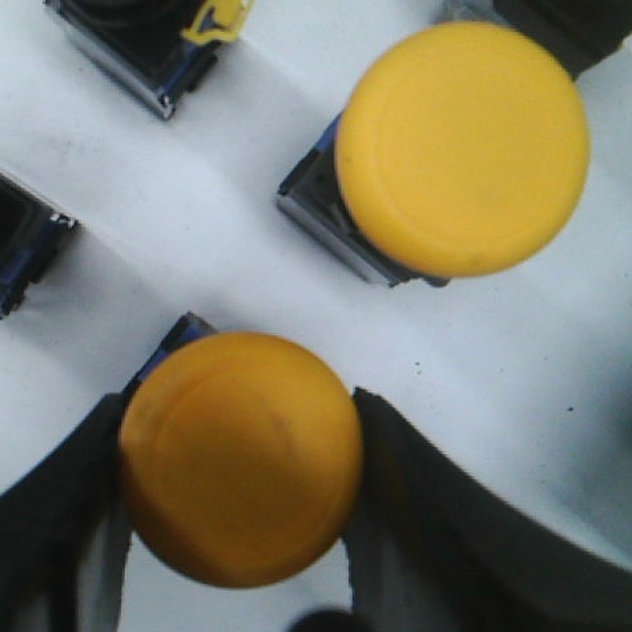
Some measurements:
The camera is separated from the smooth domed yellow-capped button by 9.9 centimetres.
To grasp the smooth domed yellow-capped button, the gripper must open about 3.8 centimetres.
